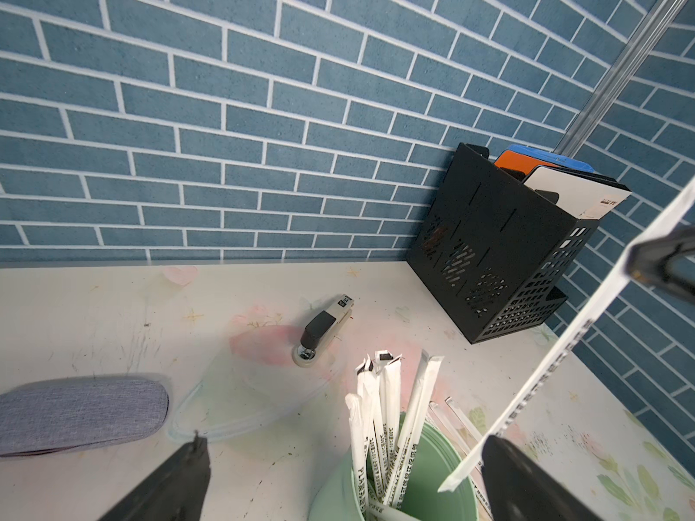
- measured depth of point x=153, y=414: 0.320m
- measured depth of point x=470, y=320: 0.567m
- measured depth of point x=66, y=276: 0.428m
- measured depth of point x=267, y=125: 0.454m
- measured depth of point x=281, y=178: 0.512m
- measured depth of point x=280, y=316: 0.488m
